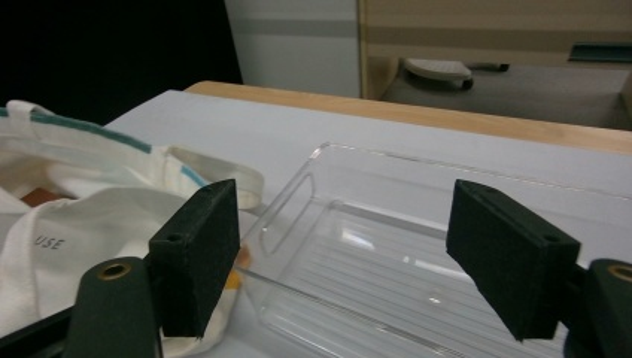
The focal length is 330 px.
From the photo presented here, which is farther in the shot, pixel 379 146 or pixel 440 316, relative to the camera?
pixel 379 146

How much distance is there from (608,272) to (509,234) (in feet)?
0.06

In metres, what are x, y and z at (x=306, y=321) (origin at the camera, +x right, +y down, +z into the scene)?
(-0.007, 0.112, 0.253)

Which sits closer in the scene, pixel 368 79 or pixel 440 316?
pixel 440 316

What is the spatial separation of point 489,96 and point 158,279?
1.94m

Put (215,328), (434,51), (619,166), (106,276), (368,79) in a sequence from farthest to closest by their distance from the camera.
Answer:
(368,79), (434,51), (619,166), (215,328), (106,276)

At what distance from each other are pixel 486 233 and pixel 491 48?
1450mm

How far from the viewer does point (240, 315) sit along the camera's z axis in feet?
0.87

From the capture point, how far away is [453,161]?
1.258 feet

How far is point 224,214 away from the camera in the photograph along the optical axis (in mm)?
87

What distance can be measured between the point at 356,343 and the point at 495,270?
0.606 feet

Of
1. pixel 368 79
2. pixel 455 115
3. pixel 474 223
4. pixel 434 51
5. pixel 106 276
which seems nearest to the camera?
pixel 106 276

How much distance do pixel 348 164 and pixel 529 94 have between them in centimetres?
176.5

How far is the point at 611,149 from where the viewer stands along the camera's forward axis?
15.21 inches

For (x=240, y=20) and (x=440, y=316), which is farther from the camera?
(x=240, y=20)

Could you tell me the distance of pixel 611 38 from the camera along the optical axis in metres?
1.07

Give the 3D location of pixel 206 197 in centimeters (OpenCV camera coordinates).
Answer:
(-2.9, 0.5, 8.6)

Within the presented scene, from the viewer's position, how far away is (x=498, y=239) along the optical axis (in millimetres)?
77

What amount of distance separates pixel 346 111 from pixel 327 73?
115.6cm

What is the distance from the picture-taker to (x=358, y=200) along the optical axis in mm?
349

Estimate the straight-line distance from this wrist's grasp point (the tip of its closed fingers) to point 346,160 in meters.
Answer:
0.20

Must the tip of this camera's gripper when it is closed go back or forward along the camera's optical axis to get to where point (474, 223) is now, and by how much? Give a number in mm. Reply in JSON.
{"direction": "back", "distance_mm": 27}

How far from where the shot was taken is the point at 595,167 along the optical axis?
1.142 feet

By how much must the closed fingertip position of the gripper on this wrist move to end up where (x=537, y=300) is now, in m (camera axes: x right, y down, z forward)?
(0.038, 0.019, -0.045)

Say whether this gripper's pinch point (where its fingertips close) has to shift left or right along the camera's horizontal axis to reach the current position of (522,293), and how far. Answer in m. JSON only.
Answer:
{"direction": "right", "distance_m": 0.036}

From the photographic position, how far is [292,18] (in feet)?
5.02

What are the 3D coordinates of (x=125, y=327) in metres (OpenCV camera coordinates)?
(-0.029, 0.023, 0.050)
